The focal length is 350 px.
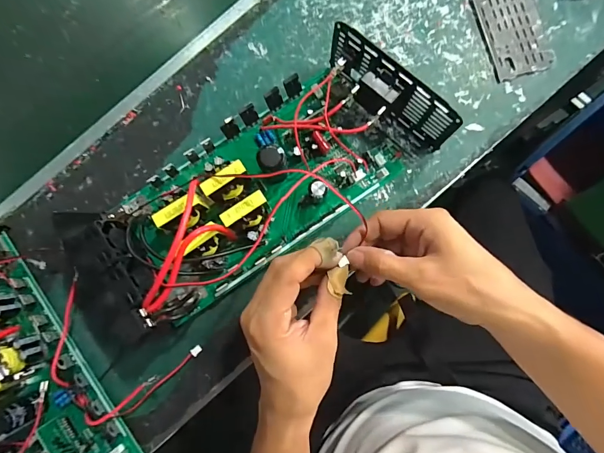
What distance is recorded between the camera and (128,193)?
34.5 cm

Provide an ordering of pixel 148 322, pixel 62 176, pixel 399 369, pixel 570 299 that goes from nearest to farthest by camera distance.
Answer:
1. pixel 148 322
2. pixel 62 176
3. pixel 399 369
4. pixel 570 299

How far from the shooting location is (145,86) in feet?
1.184

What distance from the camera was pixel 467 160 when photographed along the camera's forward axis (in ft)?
1.089

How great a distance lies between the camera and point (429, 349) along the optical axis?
0.471m

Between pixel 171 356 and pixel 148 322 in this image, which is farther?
pixel 171 356

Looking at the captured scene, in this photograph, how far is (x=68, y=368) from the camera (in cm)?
31.2

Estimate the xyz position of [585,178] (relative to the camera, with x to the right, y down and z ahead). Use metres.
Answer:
(0.677, -0.116, 0.841)

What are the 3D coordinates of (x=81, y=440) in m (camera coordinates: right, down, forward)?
(-0.200, 0.194, 0.318)

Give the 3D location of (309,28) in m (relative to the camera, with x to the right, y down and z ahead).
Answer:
(0.007, -0.204, 0.354)

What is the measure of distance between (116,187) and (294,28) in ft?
0.801

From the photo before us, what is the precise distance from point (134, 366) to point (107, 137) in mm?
232

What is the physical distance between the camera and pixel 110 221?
1.012 feet

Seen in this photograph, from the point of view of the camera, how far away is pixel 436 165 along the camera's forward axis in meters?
0.334

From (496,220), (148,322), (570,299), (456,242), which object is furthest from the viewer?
(570,299)

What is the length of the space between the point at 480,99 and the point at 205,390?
379 mm

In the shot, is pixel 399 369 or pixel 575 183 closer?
pixel 399 369

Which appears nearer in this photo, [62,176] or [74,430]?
[74,430]

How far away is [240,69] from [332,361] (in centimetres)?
29.1

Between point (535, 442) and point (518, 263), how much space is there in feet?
0.907

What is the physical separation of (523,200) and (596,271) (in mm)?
226

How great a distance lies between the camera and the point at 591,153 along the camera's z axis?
826mm

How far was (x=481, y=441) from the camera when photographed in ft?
1.064
